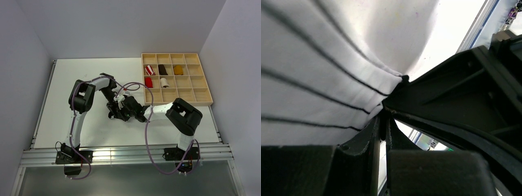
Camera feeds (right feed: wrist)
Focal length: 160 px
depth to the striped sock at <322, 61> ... 8 cm.
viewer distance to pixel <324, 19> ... 7 cm.
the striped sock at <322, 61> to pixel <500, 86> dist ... 10 cm.
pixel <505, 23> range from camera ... 67 cm.
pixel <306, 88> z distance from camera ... 8 cm.
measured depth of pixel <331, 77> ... 8 cm.
